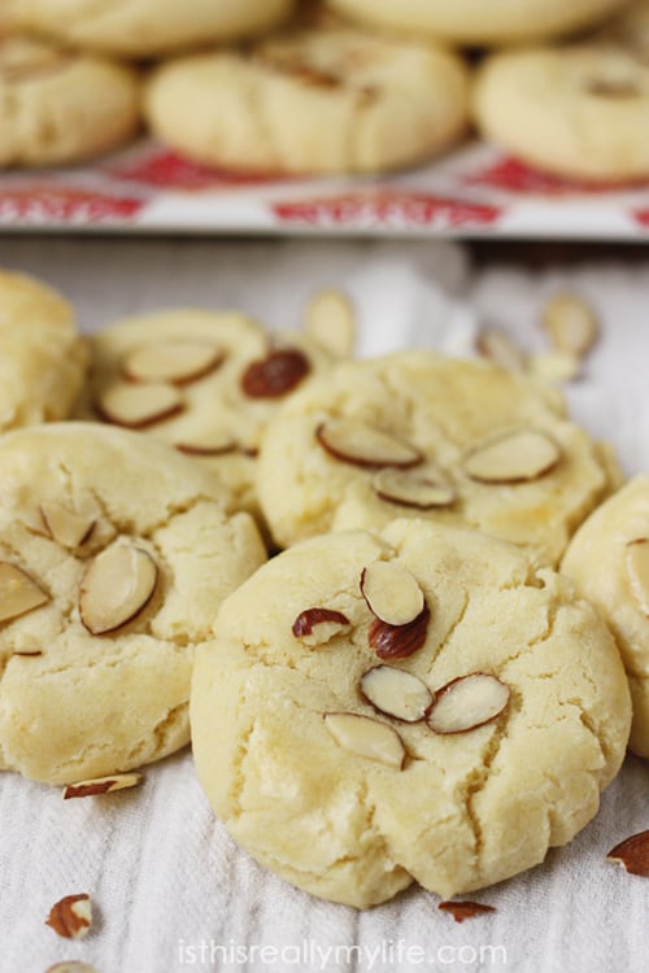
the brown almond skin at pixel (x=275, y=374) physical width: 0.7 cm.
depth of the brown almond skin at pixel (x=275, y=374): 29.8 cm.
the brown almond skin at pixel (x=275, y=374) span: 1.2 cm.
the blurred background cookie at pixel (x=312, y=103) measured length: 6.5 cm.
the sliced almond at pixel (x=365, y=444) longest dimension: 1.7 cm.
object width the almond cookie at pixel (x=405, y=711): 6.0 cm.
measured depth of the blurred background cookie at pixel (x=312, y=103): 34.0 cm.
